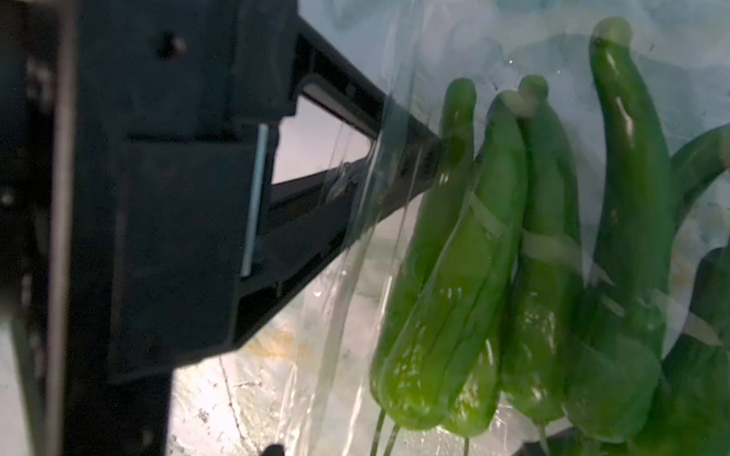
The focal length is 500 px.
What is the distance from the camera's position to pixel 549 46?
0.613 feet

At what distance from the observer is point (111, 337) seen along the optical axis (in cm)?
7.2

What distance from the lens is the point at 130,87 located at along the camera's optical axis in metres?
0.063

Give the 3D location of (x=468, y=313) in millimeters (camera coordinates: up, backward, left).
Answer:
(-22, -146, -31)

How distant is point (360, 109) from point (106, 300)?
78 mm

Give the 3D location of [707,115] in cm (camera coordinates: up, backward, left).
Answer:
(4.0, -17.9, -12.8)

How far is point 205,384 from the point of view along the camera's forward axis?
20.9 centimetres

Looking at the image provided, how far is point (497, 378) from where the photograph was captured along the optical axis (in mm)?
157

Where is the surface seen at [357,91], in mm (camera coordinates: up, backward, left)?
(33, -125, 1)

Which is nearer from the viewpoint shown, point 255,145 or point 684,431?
point 255,145

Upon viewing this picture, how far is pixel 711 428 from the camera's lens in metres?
0.147

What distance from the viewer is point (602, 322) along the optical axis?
146 mm

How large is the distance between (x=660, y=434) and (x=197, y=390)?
0.545 feet

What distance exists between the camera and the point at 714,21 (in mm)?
178

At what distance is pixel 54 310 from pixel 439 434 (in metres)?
0.158

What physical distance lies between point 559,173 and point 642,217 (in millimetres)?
26

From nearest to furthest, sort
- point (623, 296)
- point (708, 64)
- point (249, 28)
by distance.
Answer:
point (249, 28) → point (623, 296) → point (708, 64)

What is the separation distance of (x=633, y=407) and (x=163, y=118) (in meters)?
0.141

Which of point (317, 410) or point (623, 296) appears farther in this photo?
point (317, 410)

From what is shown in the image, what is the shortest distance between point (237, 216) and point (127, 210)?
0.016 m

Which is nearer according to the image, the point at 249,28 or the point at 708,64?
the point at 249,28

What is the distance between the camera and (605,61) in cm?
14.0

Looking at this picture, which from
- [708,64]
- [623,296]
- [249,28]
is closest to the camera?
[249,28]
